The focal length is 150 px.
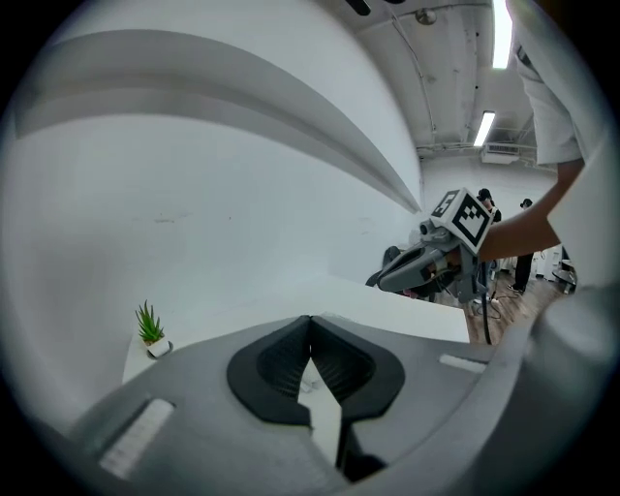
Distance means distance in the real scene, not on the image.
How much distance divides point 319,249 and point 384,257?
1.091m

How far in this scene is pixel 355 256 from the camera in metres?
0.972

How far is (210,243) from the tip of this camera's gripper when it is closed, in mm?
389

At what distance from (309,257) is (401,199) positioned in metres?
2.054

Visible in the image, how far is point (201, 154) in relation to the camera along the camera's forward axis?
0.311 m

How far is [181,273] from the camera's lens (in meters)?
0.311

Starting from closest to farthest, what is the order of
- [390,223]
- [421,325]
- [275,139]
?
1. [421,325]
2. [275,139]
3. [390,223]

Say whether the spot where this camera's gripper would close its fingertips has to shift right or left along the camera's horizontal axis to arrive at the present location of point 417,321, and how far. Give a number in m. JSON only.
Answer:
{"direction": "right", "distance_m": 0.311}

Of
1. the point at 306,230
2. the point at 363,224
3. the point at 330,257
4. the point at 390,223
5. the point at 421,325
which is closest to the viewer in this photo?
the point at 421,325

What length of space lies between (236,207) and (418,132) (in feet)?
13.176

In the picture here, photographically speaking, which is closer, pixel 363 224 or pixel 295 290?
pixel 295 290

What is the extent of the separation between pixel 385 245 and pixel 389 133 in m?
1.100

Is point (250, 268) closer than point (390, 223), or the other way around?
point (250, 268)

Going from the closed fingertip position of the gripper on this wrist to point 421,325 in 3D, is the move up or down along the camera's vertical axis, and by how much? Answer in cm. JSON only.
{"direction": "down", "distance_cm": 17.4}

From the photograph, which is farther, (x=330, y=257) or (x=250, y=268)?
(x=330, y=257)

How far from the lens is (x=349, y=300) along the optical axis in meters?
0.492

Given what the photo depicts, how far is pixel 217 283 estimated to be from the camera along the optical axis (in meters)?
0.384

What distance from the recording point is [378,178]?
3.937 ft

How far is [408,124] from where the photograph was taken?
211.7 cm

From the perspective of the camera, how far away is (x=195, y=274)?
33.8 cm

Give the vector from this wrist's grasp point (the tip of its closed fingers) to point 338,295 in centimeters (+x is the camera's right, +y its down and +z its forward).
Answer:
(9.8, 13.3, 41.7)

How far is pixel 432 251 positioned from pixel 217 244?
0.486 metres

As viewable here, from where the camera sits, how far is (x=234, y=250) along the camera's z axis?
41.8cm

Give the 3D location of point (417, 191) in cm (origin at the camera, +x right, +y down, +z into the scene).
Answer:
(207.0, -107.3, 237.4)

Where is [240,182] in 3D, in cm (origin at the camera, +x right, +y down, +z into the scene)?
(-21.5, -19.8, 40.6)

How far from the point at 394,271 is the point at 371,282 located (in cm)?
110.1

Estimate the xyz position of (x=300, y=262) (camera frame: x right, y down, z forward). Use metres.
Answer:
(-0.041, 0.067, 0.618)
